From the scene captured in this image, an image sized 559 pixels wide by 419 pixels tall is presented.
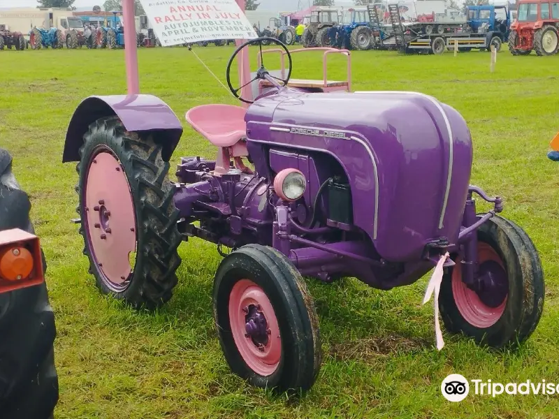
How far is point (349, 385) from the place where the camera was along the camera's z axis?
3065 mm

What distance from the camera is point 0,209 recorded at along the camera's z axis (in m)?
1.90

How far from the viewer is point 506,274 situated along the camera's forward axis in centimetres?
325

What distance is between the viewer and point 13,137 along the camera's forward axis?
1001 cm

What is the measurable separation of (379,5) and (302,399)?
1702 inches

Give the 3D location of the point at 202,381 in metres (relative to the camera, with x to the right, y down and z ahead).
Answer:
(-0.35, 0.79, 3.14)

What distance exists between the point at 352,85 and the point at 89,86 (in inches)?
264

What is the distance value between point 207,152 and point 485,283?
5795 mm

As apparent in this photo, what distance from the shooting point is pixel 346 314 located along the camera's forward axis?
385cm

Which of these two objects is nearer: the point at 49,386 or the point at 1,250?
the point at 1,250

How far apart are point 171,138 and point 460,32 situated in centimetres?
2979

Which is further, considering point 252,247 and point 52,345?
point 252,247

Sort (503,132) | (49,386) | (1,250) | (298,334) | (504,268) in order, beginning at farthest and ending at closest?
(503,132)
(504,268)
(298,334)
(49,386)
(1,250)

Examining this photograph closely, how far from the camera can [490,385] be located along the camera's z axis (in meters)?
3.01

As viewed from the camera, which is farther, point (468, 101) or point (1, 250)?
point (468, 101)

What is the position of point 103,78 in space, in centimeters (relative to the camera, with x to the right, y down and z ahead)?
(-509, -378, 1980)

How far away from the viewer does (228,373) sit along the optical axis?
10.5 feet

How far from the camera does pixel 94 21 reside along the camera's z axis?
2152 inches

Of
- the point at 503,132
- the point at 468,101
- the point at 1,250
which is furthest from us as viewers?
the point at 468,101

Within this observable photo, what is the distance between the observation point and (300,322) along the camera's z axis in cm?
276

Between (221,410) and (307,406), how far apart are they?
0.36 m

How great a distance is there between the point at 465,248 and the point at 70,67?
23.2 m

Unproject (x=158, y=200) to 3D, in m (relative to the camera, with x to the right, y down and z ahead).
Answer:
(-0.64, -0.05, 3.64)
